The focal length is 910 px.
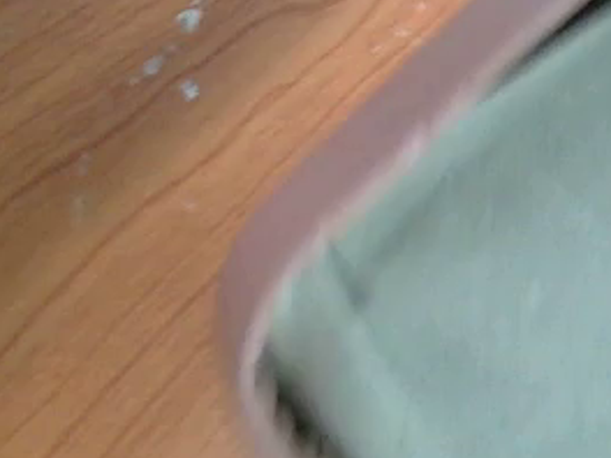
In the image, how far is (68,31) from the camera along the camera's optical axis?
0.604ft

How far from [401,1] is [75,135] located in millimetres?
105

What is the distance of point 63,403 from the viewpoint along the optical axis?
16.0 centimetres

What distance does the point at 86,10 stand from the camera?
188 mm

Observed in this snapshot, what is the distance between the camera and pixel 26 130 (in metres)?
0.17

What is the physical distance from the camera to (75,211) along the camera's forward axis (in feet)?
0.57

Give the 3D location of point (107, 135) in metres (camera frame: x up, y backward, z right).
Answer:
(0.018, -0.182, -0.038)

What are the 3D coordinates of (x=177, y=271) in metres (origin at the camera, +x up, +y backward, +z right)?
(-0.009, -0.181, -0.025)

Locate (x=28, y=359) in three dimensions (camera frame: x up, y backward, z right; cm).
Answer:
(-2.3, -15.9, -4.8)

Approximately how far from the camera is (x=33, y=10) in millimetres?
181

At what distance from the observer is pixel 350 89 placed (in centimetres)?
22.4

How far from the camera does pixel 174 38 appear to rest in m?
0.20

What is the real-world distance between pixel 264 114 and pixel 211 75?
0.01 meters

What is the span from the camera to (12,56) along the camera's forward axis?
6.91 inches
